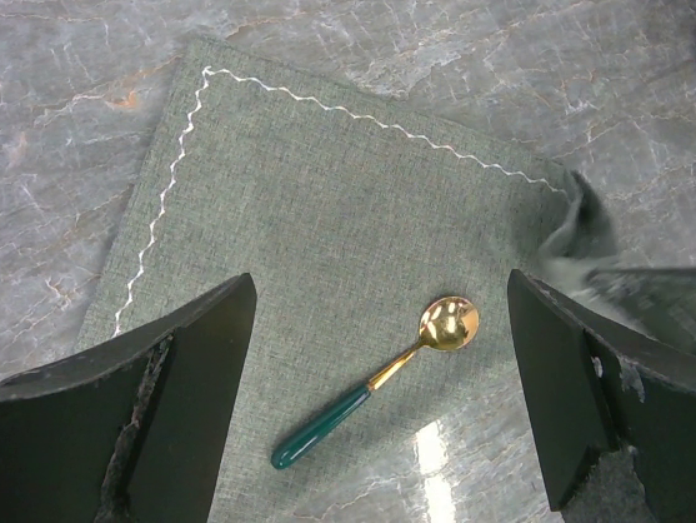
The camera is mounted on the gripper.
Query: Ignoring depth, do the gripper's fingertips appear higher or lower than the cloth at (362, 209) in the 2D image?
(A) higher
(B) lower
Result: (B)
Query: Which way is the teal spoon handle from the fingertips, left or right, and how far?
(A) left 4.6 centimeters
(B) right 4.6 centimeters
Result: (A)
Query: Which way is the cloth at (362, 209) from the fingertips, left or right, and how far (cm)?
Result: Left 1.6 centimeters.
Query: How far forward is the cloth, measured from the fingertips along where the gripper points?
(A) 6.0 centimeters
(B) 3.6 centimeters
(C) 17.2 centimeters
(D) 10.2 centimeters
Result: (C)
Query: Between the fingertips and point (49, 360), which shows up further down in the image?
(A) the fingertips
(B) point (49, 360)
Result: (B)
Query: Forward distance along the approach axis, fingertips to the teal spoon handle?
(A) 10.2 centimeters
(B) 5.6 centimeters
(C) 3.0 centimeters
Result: (C)
